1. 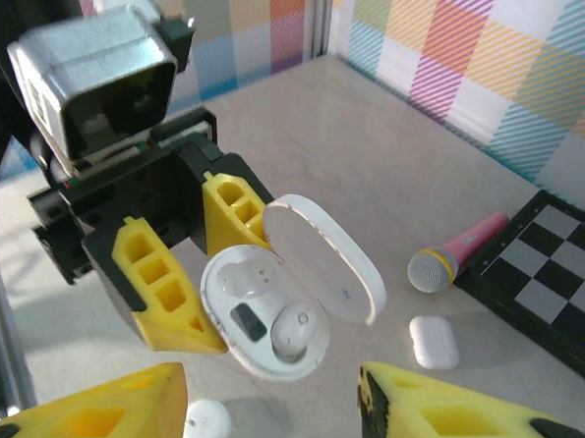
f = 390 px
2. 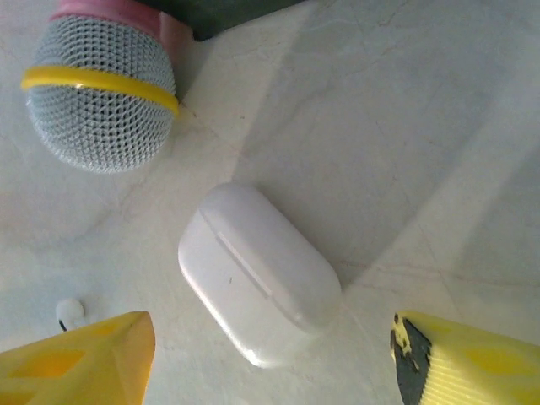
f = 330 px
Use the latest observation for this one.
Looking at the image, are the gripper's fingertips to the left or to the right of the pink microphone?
right
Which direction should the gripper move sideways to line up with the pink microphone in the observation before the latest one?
right
